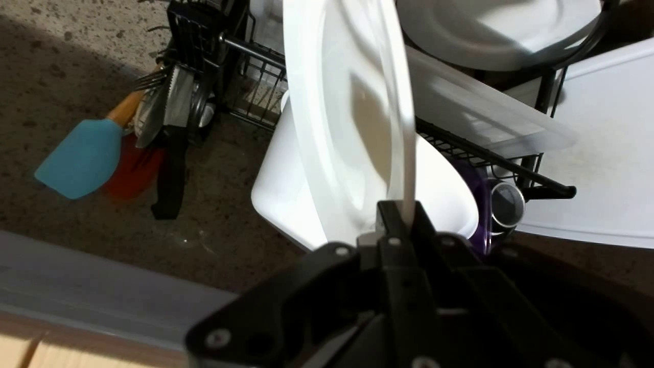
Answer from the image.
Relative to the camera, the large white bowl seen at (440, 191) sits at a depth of 35.2 cm.
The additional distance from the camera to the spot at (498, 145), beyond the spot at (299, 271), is 39.6 cm.
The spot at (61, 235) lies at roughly 49.8 cm from the camera.
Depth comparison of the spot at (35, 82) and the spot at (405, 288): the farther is the spot at (35, 82).
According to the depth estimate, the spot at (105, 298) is 45.8 cm from the camera.
